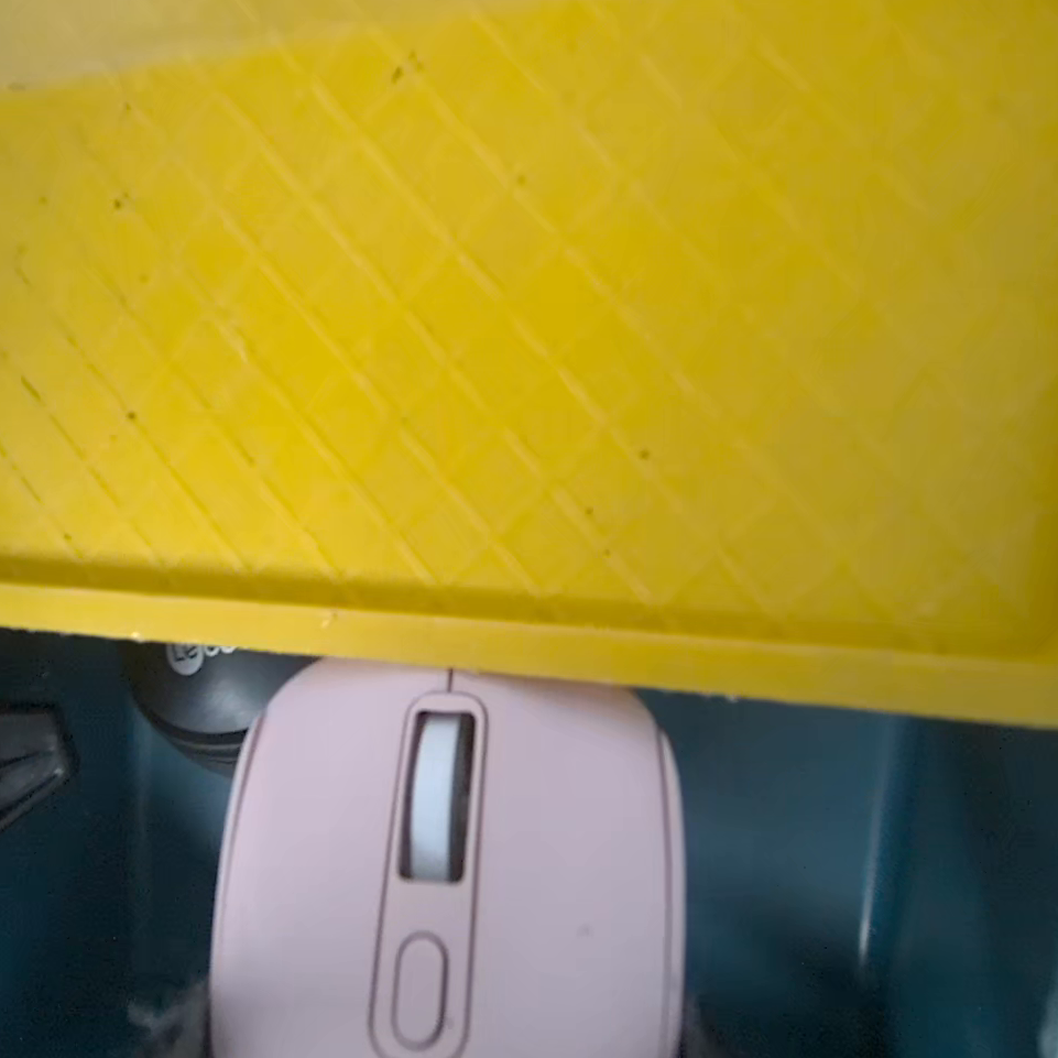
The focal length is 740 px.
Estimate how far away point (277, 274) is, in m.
0.102
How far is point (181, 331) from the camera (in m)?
0.106
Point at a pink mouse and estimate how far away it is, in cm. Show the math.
Location: (450, 865)
Edges: (211, 966), (682, 966)
Apparent span = 682 − 211 = 471 px
True span ≈ 5.6 cm
Depth = focal length × true span ÷ apparent span = 740 × 5.6 ÷ 471 = 8.8 cm
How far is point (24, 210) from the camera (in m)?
0.111
